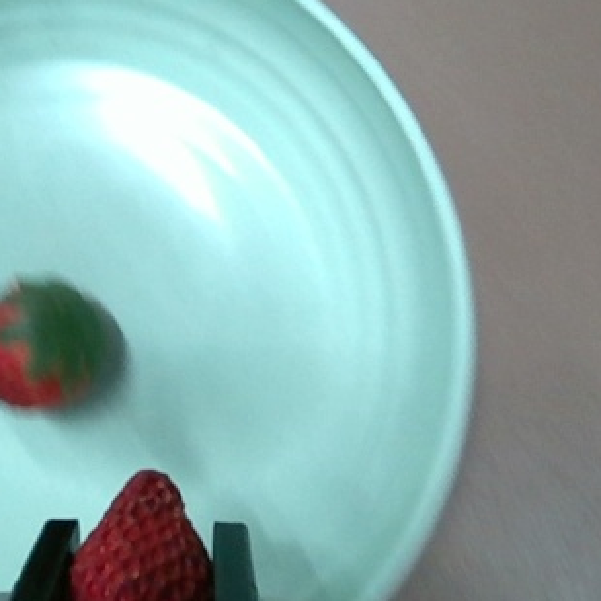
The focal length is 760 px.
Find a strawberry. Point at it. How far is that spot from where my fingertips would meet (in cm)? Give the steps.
Where the fingertips would meet: at (144, 594), depth ~ 16.4 cm
Strawberry: at (139, 572), depth ~ 13.2 cm
Ahead = object depth - fingertip depth = 13.2 - 16.4 = -3.2 cm
Right of the fingertips ~ 0.1 cm
Down from the fingertips ~ -1.6 cm
Total distance = sqrt(ahead**2 + right**2 + down**2) = sqrt((-3.2)**2 + 0.1**2 + (-1.6)**2) = 3.6 cm
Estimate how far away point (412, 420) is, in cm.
17.4
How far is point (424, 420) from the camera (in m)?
0.17
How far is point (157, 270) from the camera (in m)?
0.20
